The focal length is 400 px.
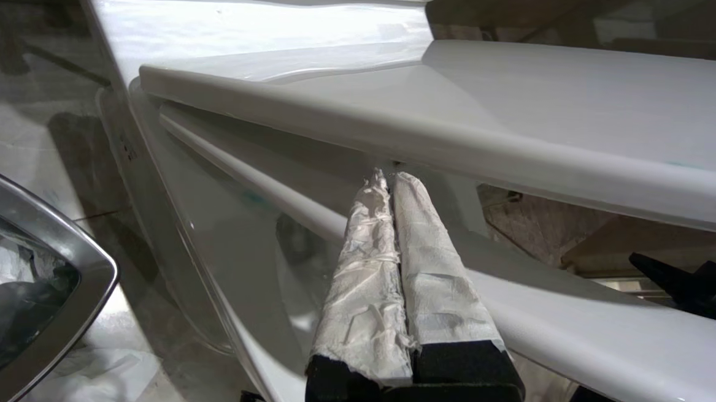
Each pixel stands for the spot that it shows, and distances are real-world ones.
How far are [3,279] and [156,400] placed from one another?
34.9 centimetres

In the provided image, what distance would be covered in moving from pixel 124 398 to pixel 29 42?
1.981 feet

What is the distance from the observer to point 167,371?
667 millimetres

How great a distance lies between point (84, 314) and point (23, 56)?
0.526m

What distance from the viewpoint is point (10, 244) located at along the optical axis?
0.423 m

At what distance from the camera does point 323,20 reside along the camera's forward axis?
1.466 feet

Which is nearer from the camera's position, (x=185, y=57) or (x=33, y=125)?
(x=185, y=57)

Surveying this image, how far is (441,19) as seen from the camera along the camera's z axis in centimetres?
117.7

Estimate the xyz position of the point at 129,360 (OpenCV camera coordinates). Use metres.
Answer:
(-0.376, 0.263, 0.639)

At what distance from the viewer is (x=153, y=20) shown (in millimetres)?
343

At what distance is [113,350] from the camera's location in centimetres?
63.1

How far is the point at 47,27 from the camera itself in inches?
26.51

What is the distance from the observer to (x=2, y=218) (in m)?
0.381

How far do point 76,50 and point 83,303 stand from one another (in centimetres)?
53.3

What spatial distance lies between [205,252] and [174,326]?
45.3cm

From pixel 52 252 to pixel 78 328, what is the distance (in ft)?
0.301

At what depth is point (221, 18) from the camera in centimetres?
37.8

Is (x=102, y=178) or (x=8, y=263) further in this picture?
(x=102, y=178)

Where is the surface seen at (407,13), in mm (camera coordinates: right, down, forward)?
(65, -244, 528)

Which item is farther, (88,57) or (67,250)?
(88,57)

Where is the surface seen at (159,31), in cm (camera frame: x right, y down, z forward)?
(-17.1, -14.7, 34.5)
